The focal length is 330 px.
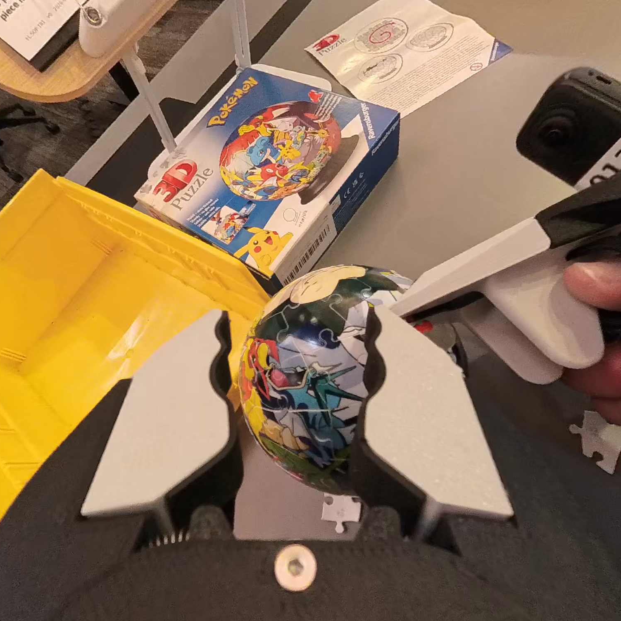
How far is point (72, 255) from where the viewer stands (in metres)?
0.374

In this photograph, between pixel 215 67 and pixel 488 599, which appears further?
pixel 215 67

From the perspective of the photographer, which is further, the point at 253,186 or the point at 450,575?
the point at 253,186

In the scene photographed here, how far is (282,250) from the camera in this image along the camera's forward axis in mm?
279

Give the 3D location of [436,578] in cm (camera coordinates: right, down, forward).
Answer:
(1.8, 3.9, 4.5)

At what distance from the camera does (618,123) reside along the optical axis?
180 mm

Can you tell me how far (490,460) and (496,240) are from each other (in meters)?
0.098

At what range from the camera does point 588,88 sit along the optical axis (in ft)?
0.601

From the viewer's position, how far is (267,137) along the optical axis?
1.107 ft

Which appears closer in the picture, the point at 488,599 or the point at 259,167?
the point at 488,599

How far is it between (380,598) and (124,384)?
0.075 metres

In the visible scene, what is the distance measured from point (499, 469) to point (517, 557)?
0.054 feet

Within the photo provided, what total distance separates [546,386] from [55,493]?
27.1cm

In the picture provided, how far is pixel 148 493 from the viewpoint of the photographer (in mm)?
59

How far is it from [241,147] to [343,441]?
1.009 feet

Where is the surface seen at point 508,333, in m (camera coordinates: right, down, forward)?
(0.091, 0.012, 0.157)

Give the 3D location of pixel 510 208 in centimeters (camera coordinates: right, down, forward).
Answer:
(16.8, -8.4, 29.8)

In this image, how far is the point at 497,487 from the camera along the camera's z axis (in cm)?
6.2

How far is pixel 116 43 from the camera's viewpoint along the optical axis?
0.266 metres

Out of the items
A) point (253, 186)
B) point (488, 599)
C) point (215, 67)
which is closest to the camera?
point (488, 599)

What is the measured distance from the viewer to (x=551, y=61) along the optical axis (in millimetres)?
357

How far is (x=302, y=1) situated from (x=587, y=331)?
630 mm

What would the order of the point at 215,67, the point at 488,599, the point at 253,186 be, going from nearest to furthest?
the point at 488,599 < the point at 253,186 < the point at 215,67
